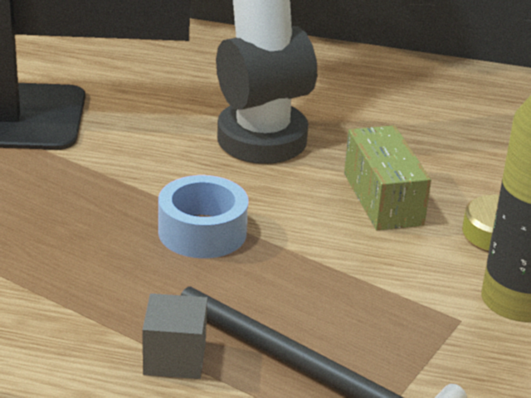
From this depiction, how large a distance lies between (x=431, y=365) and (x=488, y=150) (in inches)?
18.56

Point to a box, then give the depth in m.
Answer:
(387, 177), 1.491 m

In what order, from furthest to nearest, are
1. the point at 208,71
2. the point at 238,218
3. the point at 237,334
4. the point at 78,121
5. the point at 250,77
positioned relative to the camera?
the point at 208,71 > the point at 78,121 > the point at 250,77 > the point at 238,218 > the point at 237,334

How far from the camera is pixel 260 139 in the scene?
63.69 inches

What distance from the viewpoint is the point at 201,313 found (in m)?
1.268

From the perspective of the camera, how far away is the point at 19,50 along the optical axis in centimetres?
187.0

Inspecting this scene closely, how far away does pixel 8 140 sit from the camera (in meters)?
1.631

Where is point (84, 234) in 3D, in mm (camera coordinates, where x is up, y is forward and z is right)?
(-42, 1478, -217)

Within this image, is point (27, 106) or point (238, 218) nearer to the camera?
point (238, 218)

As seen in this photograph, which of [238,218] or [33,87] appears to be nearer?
[238,218]

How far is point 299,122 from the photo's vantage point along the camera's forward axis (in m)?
1.662

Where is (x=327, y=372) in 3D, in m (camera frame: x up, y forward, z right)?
(-0.177, 1.261, 0.063)

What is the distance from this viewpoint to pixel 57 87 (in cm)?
176.0

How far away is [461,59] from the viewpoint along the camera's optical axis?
1924 millimetres

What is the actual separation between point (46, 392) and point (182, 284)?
22.5cm

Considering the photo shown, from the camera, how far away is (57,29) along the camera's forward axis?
5.337 ft

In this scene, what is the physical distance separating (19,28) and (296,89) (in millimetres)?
374

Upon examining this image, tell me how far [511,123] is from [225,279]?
562mm
